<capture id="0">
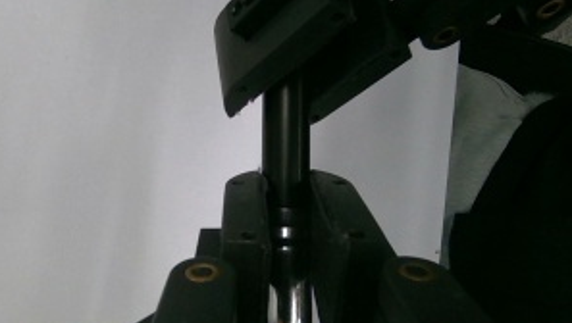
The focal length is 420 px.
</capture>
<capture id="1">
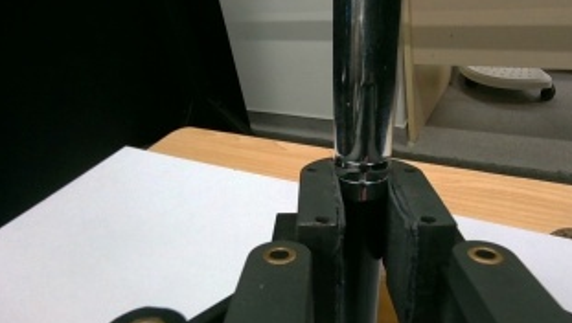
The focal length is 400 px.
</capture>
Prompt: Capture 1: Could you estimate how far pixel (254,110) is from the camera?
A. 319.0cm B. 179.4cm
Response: B.

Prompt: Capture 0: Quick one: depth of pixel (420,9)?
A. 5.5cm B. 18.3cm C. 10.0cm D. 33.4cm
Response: C.

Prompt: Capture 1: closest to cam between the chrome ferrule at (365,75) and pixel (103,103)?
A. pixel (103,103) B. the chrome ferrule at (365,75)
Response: B.

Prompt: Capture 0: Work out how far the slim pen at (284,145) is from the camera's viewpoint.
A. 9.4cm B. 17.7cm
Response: A.

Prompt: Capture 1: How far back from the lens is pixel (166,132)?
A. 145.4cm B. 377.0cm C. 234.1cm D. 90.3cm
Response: A.

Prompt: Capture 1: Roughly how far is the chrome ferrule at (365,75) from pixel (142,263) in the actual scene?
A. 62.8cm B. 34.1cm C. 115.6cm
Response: B.

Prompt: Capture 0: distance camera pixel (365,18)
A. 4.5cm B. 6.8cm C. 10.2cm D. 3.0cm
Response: C.

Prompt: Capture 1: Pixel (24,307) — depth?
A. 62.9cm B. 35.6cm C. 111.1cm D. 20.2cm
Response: B.

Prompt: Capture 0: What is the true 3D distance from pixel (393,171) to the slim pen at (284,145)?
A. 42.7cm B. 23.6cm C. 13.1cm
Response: C.

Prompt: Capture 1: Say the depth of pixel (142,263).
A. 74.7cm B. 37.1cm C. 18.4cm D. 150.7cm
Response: B.

